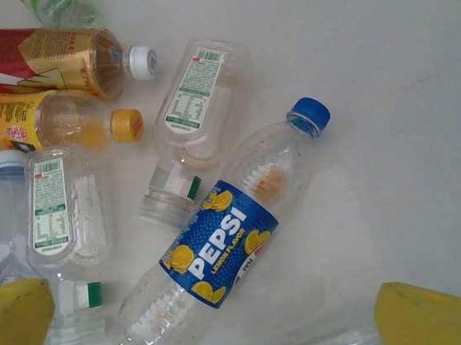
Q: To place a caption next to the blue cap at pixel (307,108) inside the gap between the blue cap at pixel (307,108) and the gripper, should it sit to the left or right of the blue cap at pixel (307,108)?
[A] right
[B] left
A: B
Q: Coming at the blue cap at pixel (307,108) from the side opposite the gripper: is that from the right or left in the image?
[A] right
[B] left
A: A
